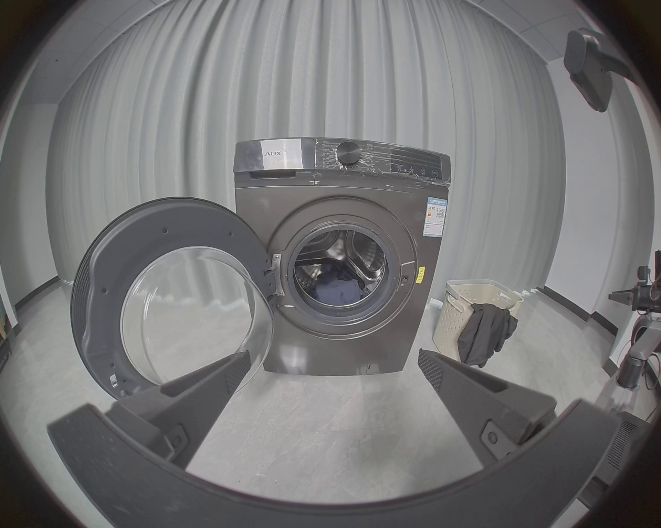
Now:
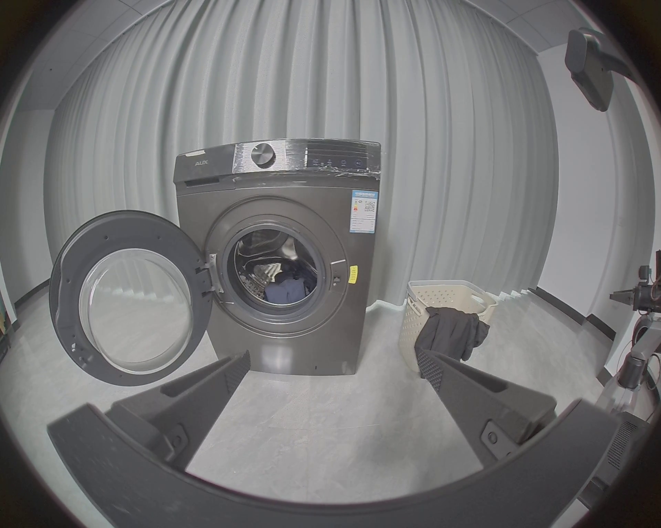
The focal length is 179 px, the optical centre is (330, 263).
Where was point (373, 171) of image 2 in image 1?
[446, 181]
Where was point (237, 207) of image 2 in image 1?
[312, 205]
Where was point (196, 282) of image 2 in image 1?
[264, 285]
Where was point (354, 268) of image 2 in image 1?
[422, 269]
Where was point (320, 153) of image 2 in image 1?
[403, 159]
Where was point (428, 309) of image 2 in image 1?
[472, 306]
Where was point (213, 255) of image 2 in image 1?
[277, 255]
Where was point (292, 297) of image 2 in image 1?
[347, 297]
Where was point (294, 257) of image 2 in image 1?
[340, 257]
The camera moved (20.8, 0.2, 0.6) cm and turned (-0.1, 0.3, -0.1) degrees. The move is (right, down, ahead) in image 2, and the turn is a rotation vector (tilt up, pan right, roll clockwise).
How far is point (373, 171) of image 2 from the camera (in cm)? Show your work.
Match in image 1: (446, 181)
Lens distortion: too large to triangulate
Estimated depth ≈ 40.6 cm
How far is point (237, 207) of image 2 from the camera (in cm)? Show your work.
Match in image 1: (312, 205)
Lens distortion: too large to triangulate
Estimated depth ≈ 44.7 cm
